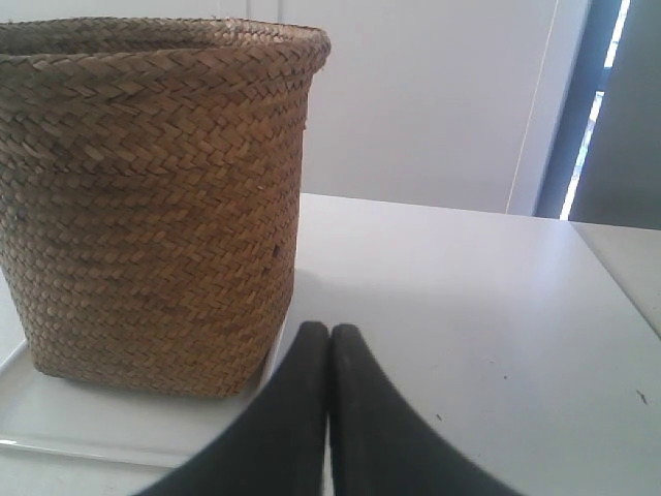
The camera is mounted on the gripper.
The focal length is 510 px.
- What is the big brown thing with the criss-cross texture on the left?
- A woven basket
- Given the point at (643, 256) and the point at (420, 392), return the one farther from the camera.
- That's the point at (643, 256).
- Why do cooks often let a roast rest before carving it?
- Resting helps the meat hold on to its juices when it is cut.
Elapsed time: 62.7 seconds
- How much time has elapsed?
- 62.7 seconds have elapsed.
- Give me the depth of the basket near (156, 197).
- It's roughly 27.1 cm from the lens.
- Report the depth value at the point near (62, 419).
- 34.6 cm or so.
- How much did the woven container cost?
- Can't tell from the photo
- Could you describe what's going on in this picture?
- A brown woven container stands on the left side of a pale, mostly bare surface, with a plain light panel behind it. A dark, blurry shape rises from the bottom edge in the middle, probably part of the gripper. On the right there is a grey vertical panel with a narrow bright gap beside it.
